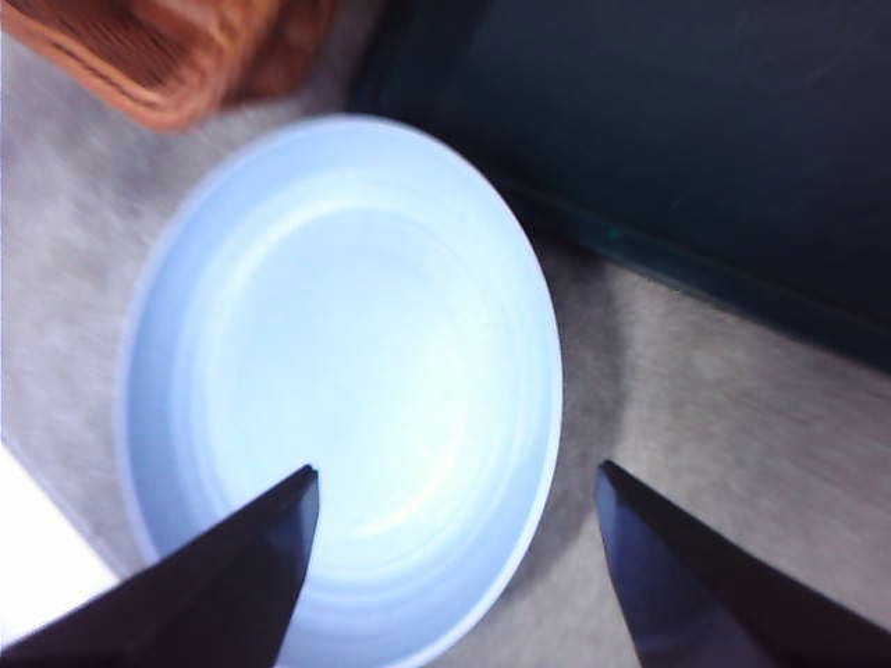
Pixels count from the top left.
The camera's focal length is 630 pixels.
Operator: How far must I translate sideways so my jaws align with the plate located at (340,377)?
Robot: left by 4.6 cm
Operator: Question for the scene: gripper goes 17 cm ahead in its facing direction — is the plate still beyond it?
Robot: nope
